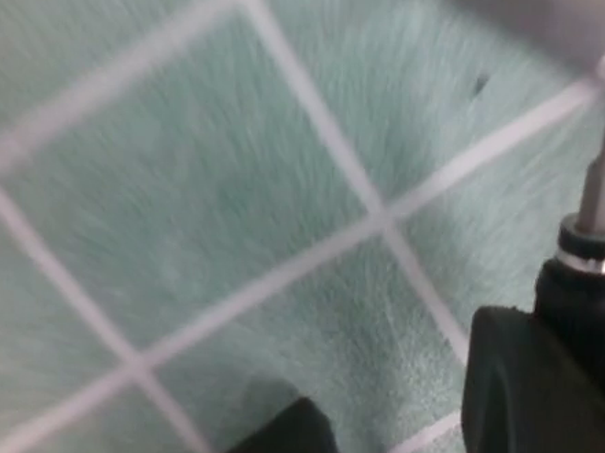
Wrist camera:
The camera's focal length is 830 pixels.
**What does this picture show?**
It is a blurry close-up of a green surface crossed by pale pink lines, with black gripper fingers at the bottom and a black object with a narrow shaft at the right edge.

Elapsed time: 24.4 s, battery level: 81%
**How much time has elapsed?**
The elapsed time is 24.4 s.

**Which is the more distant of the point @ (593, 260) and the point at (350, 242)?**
the point at (350, 242)

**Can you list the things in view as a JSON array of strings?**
["green surface with a grid of pale pink lines", "black gripper fingers", "black object with a shiny ring and a narrow shaft", "blurry pale pinkish-grey shape"]

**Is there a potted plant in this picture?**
No, there is no potted plant in view.

